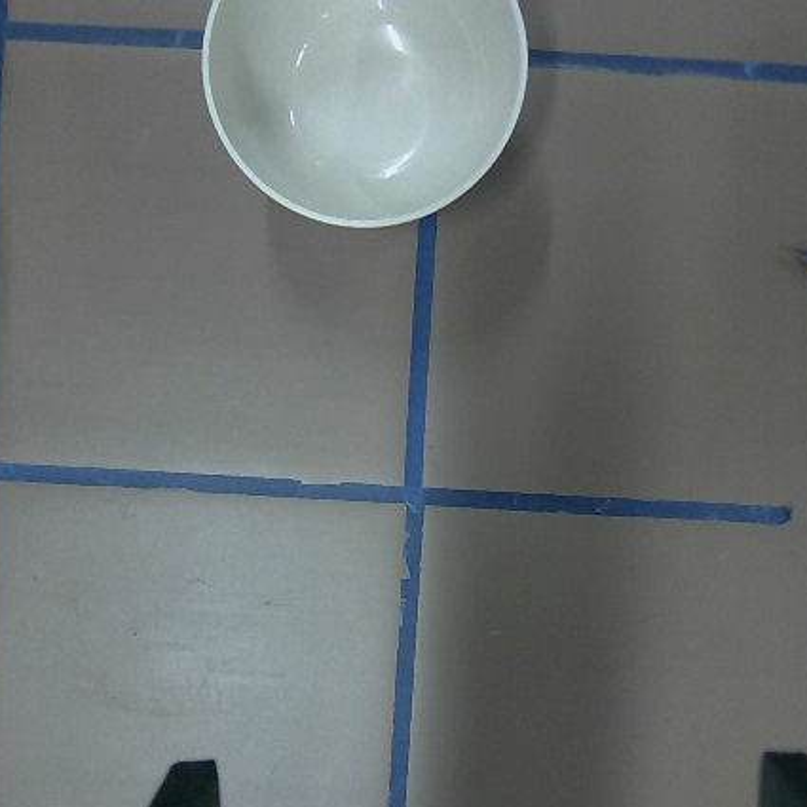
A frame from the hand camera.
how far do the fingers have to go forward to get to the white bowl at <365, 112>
33.2 cm
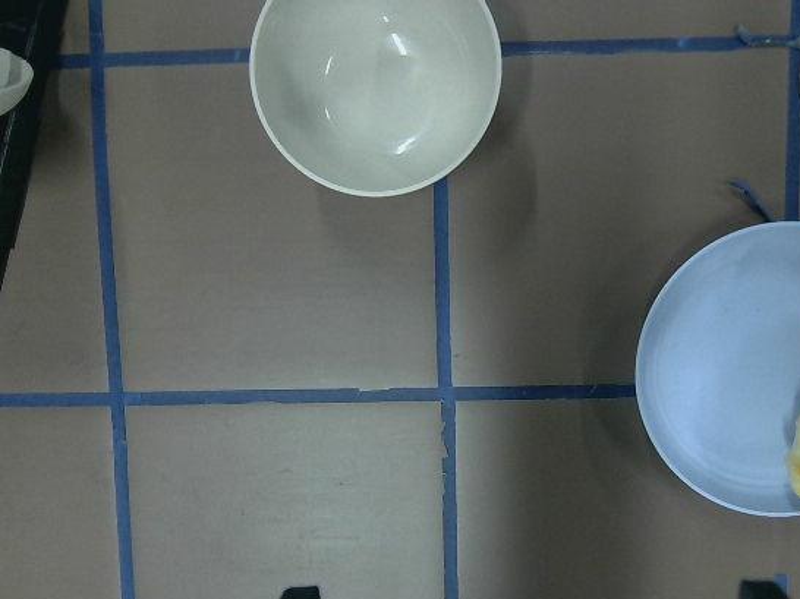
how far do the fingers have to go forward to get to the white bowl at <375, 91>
32.9 cm
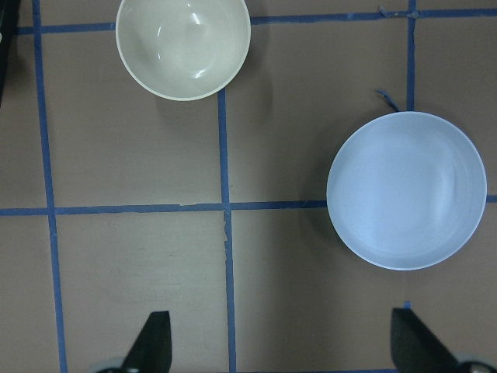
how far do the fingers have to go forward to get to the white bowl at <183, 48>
32.4 cm
